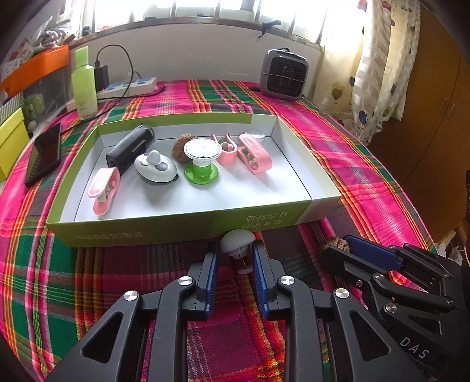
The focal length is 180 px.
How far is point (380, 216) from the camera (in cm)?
18.2
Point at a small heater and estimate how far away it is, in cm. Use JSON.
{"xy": [284, 70], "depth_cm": 34.5}
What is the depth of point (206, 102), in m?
0.314
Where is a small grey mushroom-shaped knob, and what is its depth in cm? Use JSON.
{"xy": [235, 241], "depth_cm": 11.5}
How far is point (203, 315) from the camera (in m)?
0.065
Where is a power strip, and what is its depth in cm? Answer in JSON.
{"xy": [146, 85], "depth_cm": 31.9}
